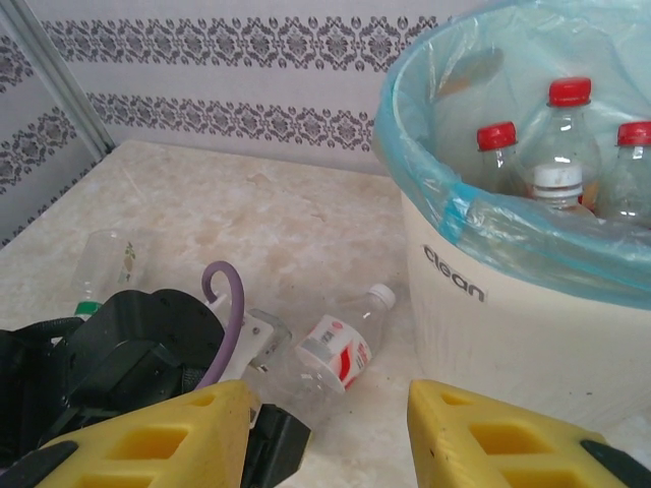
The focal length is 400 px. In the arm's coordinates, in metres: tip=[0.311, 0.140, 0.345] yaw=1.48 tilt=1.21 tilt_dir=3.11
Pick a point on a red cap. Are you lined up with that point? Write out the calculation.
Red cap: at (568, 92)
Spot straight below the gripper: below the image
Offset right in the image: about 0.188 m
Offset up in the image: about 0.273 m
Image right, in the arm's axes = (cos(yaw), sin(yaw)) = (cos(1.48), sin(1.48)) = (0.091, 0.996)
Image up, in the arm's axes = (-sin(yaw), cos(yaw)) = (-0.996, 0.091)
Move = offset right * image right + offset up * image up = 0.188 * (0.091, 0.996) + 0.273 * (-0.996, 0.091) = (-0.255, 0.212) m
Target = tip + move = (0.311, 0.140) + (-0.255, 0.212) = (0.056, 0.352) m
Distance to move = sqrt((-0.255)^2 + 0.212^2) = 0.332 m
Lined up (within 0.02 m)? 0.332 >= 0.02, so no
